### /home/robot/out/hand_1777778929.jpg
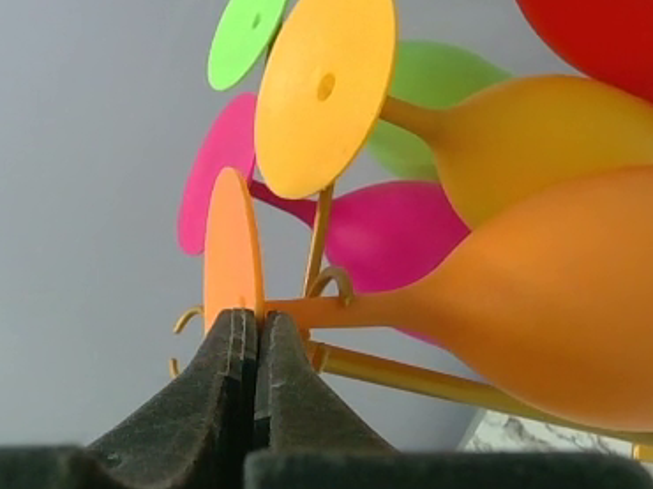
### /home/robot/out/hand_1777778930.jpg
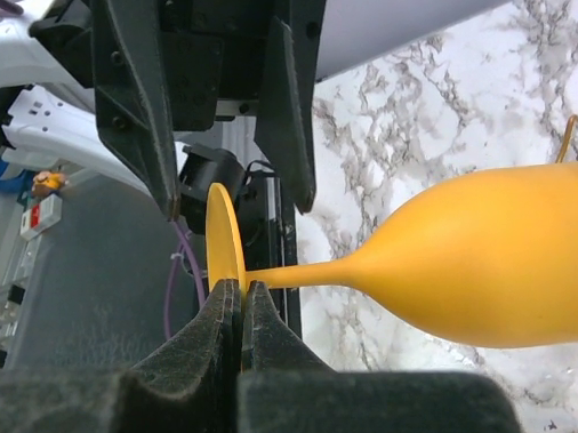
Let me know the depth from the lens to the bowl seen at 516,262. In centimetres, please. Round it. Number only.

16

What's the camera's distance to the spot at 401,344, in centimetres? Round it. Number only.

44

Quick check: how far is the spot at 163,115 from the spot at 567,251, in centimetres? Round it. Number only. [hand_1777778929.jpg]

41

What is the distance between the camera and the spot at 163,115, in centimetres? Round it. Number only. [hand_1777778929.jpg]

51

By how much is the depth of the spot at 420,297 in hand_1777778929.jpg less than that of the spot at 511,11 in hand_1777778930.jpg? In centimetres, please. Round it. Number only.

45

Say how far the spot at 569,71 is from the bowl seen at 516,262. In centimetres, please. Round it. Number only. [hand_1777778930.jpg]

46

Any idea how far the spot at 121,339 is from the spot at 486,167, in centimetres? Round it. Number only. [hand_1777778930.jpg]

52

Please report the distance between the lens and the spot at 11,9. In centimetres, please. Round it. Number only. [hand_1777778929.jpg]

45

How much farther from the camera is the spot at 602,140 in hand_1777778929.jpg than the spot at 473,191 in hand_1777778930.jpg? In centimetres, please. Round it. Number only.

3

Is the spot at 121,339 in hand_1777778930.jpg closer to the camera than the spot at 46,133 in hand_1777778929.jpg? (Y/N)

N.

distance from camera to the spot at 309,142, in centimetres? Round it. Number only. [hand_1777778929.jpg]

19

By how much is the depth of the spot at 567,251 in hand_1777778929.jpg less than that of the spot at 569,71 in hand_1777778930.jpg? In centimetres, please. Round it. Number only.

37

